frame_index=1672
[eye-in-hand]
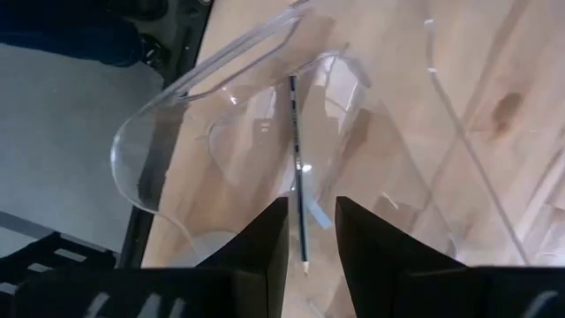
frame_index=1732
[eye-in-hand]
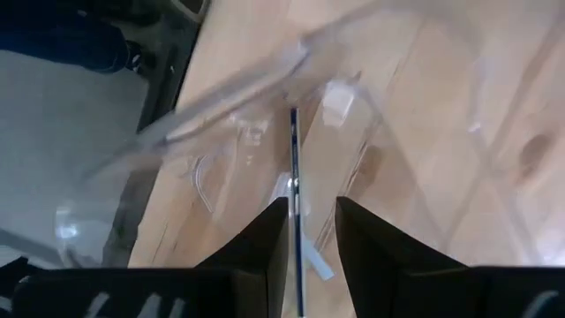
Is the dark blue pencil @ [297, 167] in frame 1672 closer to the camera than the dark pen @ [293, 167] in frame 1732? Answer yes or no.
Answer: No.
